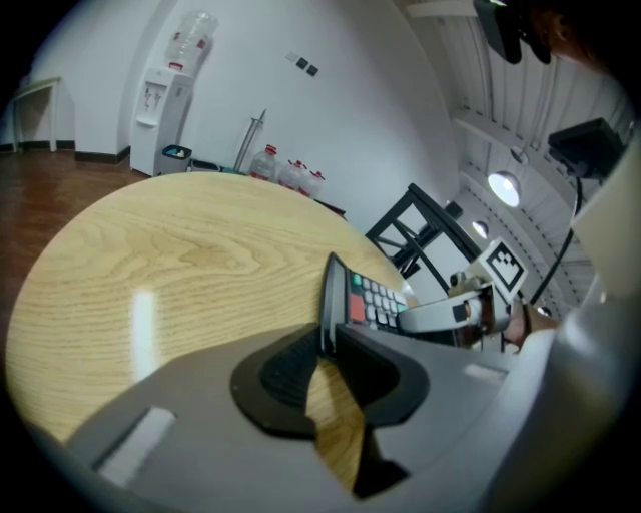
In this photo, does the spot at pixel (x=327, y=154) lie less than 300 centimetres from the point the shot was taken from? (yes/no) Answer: Yes.
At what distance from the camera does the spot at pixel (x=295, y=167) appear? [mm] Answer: ~1503 millimetres.
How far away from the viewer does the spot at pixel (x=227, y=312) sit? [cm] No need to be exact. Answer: ~11 centimetres.
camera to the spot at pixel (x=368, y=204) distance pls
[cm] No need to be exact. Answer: ~279 centimetres.
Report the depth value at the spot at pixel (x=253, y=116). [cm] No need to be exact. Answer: ~104 centimetres.
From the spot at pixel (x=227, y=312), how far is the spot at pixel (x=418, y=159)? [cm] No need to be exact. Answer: ~335 centimetres.
